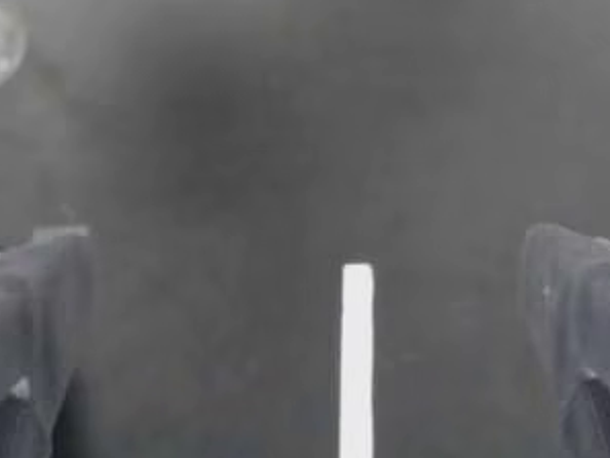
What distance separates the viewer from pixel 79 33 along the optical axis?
0.514 metres

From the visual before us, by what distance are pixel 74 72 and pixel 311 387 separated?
16.4 cm

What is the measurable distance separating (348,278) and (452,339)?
42 mm

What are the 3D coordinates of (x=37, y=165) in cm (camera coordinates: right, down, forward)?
(-9.8, -2.3, 48.0)

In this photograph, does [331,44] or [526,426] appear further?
[331,44]

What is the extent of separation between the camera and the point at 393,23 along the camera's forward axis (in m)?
0.502

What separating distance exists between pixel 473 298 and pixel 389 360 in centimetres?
3.6

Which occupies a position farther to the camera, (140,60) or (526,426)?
(140,60)

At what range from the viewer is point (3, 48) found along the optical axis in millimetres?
489

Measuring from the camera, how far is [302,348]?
1.408 ft

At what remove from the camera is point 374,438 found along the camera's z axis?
40.9cm

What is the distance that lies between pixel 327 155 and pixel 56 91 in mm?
110

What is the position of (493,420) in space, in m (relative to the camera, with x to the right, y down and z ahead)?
(0.059, 0.059, 0.409)

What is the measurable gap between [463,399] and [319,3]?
0.583 ft

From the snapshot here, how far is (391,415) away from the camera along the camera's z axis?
413 mm

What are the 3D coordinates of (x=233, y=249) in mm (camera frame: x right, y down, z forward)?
(-25, 7, 452)

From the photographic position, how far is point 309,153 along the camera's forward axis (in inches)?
18.57

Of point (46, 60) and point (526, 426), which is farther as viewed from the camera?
point (46, 60)

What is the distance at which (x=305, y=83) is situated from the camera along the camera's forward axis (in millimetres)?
490

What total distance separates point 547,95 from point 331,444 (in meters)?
0.156

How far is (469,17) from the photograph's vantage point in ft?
1.640
